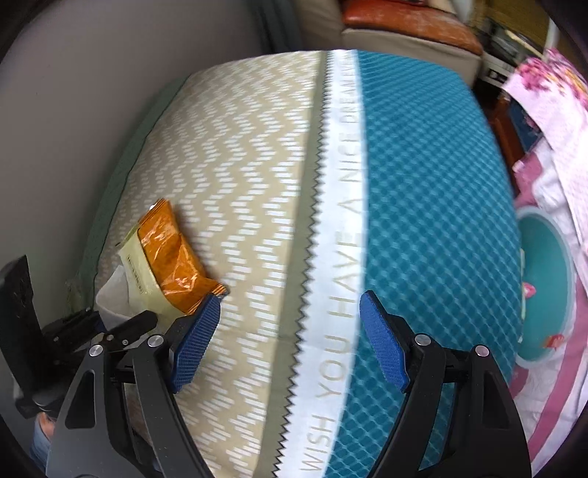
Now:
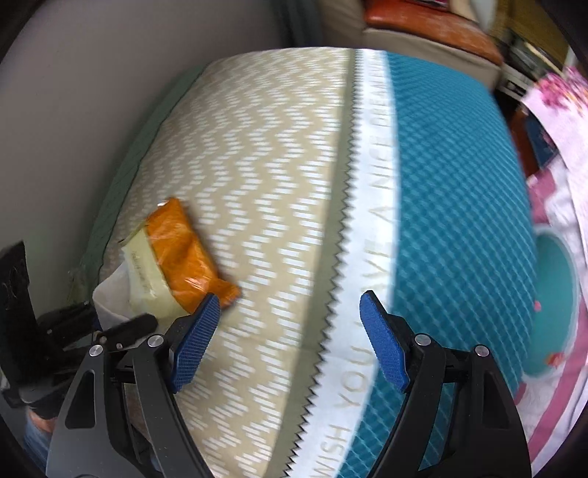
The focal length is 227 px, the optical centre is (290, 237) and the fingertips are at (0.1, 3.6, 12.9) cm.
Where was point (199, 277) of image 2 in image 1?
[187, 277]
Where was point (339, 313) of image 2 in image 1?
[312, 303]
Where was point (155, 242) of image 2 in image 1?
[147, 245]
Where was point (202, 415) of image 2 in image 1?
[193, 410]
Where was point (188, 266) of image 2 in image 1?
[177, 266]
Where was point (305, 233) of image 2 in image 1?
[277, 229]
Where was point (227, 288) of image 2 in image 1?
[214, 286]
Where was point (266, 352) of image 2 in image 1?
[247, 345]
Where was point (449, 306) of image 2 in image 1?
[425, 291]
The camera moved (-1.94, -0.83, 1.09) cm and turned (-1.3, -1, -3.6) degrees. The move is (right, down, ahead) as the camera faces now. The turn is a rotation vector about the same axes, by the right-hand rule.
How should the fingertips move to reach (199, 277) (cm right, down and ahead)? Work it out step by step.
Match in image 1: (187, 277)
Lens distortion: too large to triangulate
Depth: about 17.1 cm
Right of the camera: about -7.3 cm
Down from the camera: about 3.2 cm
Offset = (right, down, depth) - fingertips = (-7.3, 3.2, 17.1) - (0.1, 3.6, 12.9) = (-7.4, -0.4, 4.2) cm
Between the fingers? no
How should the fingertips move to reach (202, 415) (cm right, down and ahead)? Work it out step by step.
Match in image 1: (193, 410)
Lens distortion: too large to triangulate
Depth: about 15.2 cm
Right of the camera: about -8.3 cm
Down from the camera: about 16.7 cm
Offset = (right, down, depth) - fingertips = (-8.3, 16.7, 15.2) - (0.1, 3.6, 12.9) = (-8.4, 13.1, 2.3) cm
Between the fingers? no
